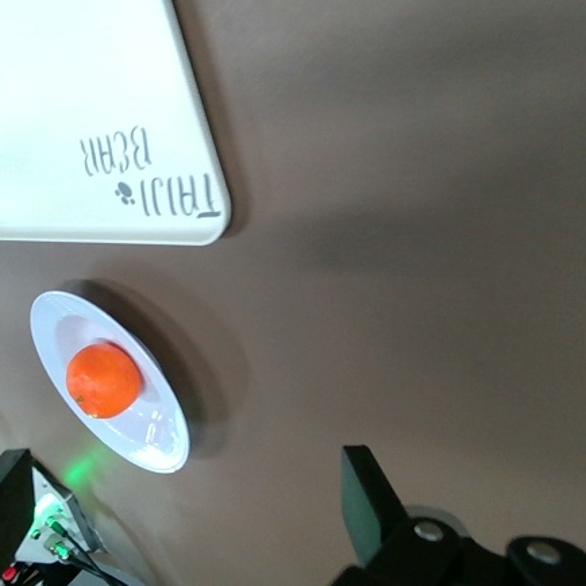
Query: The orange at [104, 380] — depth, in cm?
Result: 48.7 cm from the camera.
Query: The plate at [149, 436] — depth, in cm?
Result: 54.5 cm from the camera.
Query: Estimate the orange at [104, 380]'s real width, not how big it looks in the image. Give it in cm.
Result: 7.1 cm wide.
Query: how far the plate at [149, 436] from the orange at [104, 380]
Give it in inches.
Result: Somewhere around 3.9 in.
